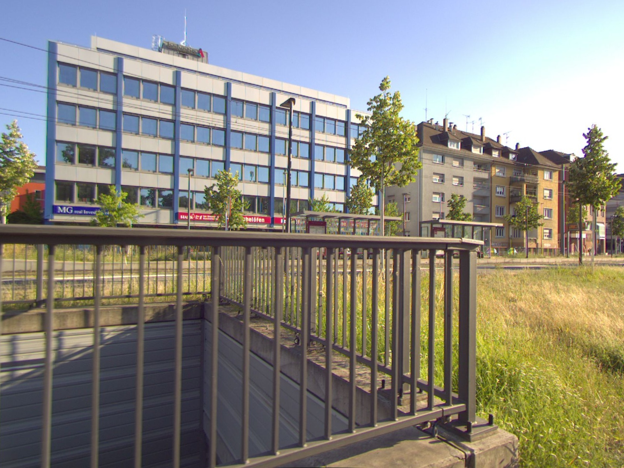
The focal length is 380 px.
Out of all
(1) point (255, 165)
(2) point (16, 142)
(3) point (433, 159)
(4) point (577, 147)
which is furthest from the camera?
(3) point (433, 159)

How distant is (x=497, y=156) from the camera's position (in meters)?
64.2

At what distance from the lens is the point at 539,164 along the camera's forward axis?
214 ft

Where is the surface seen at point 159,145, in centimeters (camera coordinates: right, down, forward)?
(-1481, -830, 3782)

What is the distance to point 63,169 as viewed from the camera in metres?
34.0

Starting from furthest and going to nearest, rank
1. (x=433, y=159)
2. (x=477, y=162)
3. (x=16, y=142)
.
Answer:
(x=477, y=162) > (x=433, y=159) > (x=16, y=142)

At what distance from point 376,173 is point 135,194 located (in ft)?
106

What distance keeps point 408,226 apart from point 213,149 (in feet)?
99.8

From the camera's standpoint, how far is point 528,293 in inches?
374

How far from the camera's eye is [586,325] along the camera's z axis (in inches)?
228

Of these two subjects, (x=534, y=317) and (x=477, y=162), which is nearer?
(x=534, y=317)

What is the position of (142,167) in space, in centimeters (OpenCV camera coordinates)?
(-1626, -613, 3729)

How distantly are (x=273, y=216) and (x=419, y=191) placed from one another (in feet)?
76.1

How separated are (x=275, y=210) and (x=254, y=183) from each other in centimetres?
387

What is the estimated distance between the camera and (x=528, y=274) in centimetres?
1309

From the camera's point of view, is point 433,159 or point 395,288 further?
point 433,159

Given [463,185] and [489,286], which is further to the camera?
[463,185]

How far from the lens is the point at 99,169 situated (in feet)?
116

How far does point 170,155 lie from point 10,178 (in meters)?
21.6

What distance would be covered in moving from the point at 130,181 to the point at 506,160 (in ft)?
189

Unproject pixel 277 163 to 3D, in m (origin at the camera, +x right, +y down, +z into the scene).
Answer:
(-3.87, -7.72, 43.94)

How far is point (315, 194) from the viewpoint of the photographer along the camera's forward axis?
152ft

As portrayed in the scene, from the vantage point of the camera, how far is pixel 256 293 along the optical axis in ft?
16.8
